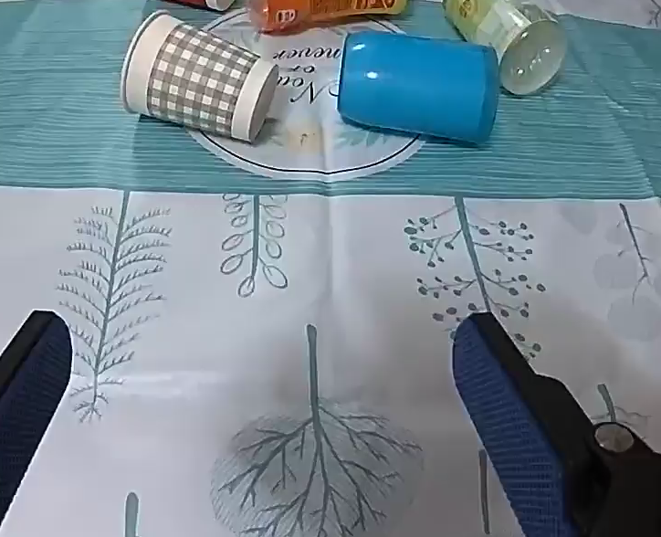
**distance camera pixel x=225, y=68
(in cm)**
31.7 cm

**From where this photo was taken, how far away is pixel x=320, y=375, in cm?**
28.4 cm

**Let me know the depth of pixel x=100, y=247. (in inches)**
12.1 in

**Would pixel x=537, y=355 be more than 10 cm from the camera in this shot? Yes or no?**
yes

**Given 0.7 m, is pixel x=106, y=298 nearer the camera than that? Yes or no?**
yes

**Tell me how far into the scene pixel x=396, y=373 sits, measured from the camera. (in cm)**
28.9 cm

